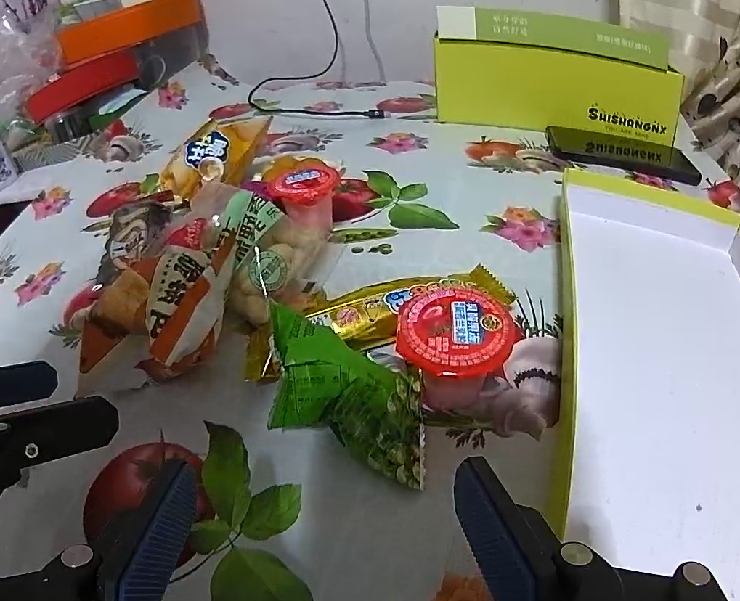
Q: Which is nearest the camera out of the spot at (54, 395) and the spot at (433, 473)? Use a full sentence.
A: Between the spot at (54, 395) and the spot at (433, 473), the one that comes first in depth is the spot at (433, 473).
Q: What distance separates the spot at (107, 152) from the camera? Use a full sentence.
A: Measured from the camera, the spot at (107, 152) is 48.1 centimeters away.
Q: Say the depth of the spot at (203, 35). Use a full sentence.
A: The camera is separated from the spot at (203, 35) by 79.2 centimeters.
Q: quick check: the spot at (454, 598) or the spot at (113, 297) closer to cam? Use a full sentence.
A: In the comparison between the spot at (454, 598) and the spot at (113, 297), the closer to the camera is the spot at (454, 598).
